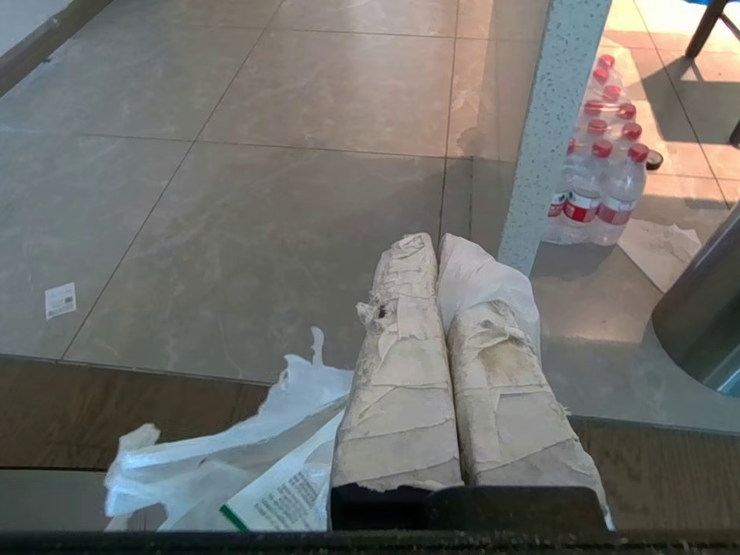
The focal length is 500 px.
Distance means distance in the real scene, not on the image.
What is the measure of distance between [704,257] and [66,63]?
5.707 ft

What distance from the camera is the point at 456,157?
1187 millimetres

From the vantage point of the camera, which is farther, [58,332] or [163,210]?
[163,210]

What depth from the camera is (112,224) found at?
1.074 meters

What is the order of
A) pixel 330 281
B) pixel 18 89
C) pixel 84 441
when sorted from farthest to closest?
pixel 18 89 → pixel 330 281 → pixel 84 441

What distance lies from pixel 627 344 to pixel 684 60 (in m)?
1.099

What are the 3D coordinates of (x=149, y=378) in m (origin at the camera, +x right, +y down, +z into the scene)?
(-0.363, 0.166, 0.834)

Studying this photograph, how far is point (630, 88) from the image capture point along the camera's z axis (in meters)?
1.359

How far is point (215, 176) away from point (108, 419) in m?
0.590

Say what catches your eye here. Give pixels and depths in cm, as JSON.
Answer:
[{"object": "dark wood floor", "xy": [51, 409], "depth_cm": 80.7}]

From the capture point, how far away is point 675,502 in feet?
2.229

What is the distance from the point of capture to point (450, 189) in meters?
1.114

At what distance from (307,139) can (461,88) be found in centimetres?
47.0

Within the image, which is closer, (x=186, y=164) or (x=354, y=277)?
(x=354, y=277)

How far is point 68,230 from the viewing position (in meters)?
1.067

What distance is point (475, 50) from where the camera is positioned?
1529 mm

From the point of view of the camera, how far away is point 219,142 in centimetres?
125.5

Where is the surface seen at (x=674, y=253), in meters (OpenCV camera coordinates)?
(0.607, -0.047, 0.965)
